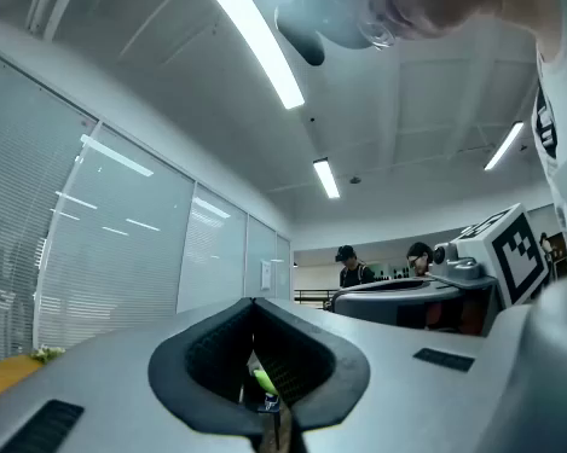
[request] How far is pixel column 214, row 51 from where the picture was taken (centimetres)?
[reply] 147.4 centimetres, roughly.
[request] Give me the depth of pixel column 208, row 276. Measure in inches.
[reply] 76.4 inches or so.
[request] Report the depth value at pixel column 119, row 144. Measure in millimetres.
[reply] Maybe 1036 millimetres.
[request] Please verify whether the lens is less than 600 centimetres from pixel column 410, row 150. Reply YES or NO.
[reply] YES.
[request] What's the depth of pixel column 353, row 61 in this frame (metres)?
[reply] Depth: 1.725 metres.
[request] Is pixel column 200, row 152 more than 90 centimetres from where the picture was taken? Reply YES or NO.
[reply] YES.
